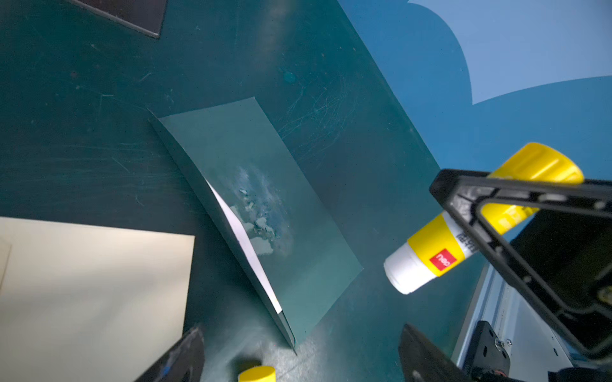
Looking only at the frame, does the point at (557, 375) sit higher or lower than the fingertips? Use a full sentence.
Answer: In the frame, the point at (557, 375) appears lower than the fingertips.
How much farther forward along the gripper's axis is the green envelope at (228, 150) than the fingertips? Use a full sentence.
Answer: To be level with the green envelope at (228, 150), the gripper must still advance 0.142 meters.
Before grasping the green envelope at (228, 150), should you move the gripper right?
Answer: No.
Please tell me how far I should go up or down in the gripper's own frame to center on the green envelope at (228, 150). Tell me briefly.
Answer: Go 0.038 meters up.
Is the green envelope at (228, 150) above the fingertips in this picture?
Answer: Yes.
